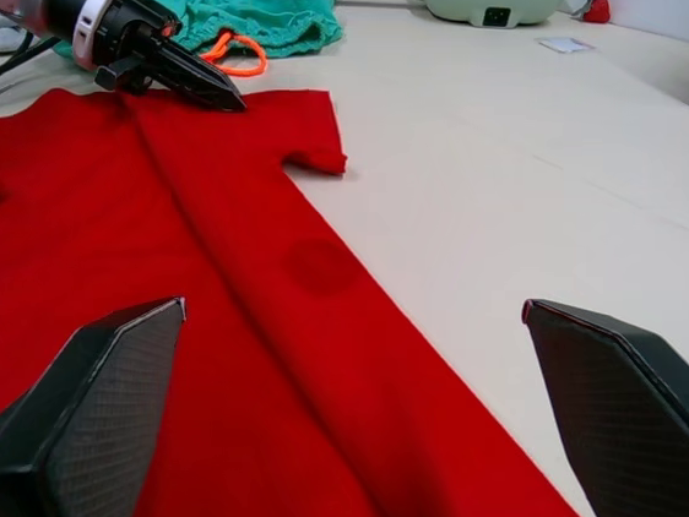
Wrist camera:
**what depth is the surface at <438, 303> at
(Unit: cm) Answer in a sentence.**
The surface at <438, 303> lies at roughly 20.9 centimeters from the camera.

**between the surface at <331, 188> and the surface at <603, 370> which is further from camera
Answer in a sentence.**
Out of the surface at <331, 188> and the surface at <603, 370>, the one further from the camera is the surface at <331, 188>.

**Is the surface at <385, 384> nearer the camera than the surface at <80, 158>, or is it the reverse? Answer in a sentence.**
Looking at the surface at <385, 384> and the surface at <80, 158>, the camera sits closer to the surface at <385, 384>.

**For the log: distance between the surface at <80, 158> and the surface at <603, 370> in cm? Answer in a sentence.**
The 3D distance between the surface at <80, 158> and the surface at <603, 370> comes to 29.3 centimeters.

**Depth of the surface at <70, 91> from the viewer in cm? Answer in a sentence.**
By my estimate, the surface at <70, 91> is 37.1 centimeters from the camera.

